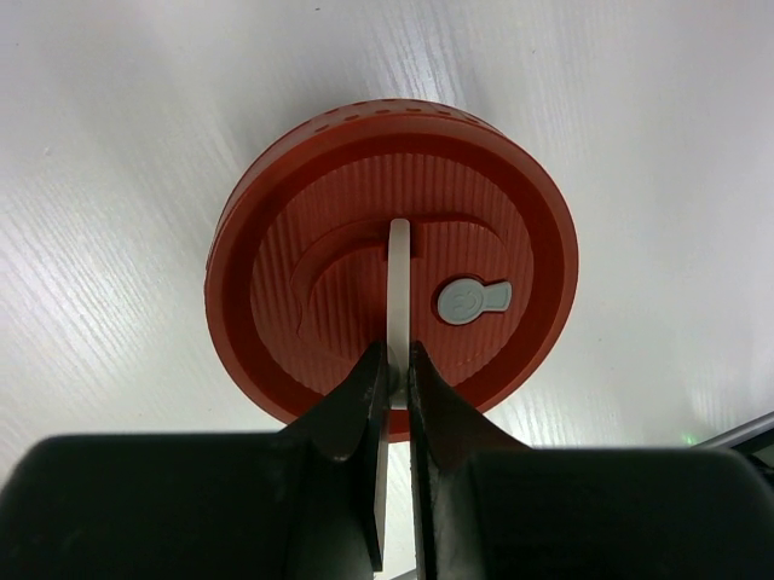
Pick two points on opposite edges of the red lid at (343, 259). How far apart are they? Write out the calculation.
True size ~ 10.8 cm
Edges: (208, 267), (575, 247)
Apparent size = sqrt((575 - 208)**2 + (267 - 247)**2) = 368 px
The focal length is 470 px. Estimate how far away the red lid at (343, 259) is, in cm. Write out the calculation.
Distance from the camera = focal length * true size / apparent size = 470 * 10.8 / 368 = 13.8 cm
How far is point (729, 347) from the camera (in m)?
0.290
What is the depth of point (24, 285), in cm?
19.4
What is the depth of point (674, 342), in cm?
27.9
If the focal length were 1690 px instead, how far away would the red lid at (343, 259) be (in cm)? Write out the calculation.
Distance from the camera = focal length * true size / apparent size = 1690 * 10.8 / 368 = 49.6 cm
